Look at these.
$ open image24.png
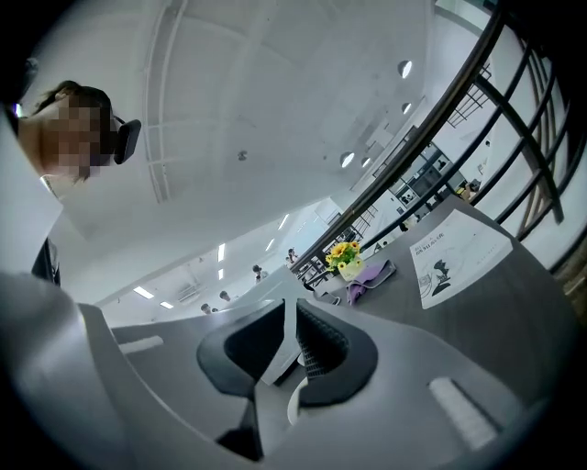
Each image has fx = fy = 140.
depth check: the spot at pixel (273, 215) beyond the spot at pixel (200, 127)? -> yes
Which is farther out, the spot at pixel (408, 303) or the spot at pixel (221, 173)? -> the spot at pixel (221, 173)
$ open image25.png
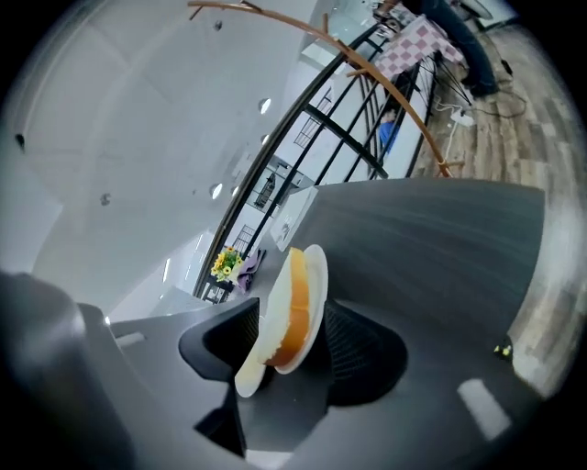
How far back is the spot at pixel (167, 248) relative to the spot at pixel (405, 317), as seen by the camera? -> 7.9 ft
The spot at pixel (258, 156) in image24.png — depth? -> 9.5 ft
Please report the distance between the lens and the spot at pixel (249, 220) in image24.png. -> 8.9 ft
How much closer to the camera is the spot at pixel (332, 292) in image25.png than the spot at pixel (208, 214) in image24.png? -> 7.2 ft
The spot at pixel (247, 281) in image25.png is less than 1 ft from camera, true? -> no
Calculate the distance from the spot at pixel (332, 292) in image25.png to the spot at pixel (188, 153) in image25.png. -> 14.2 ft
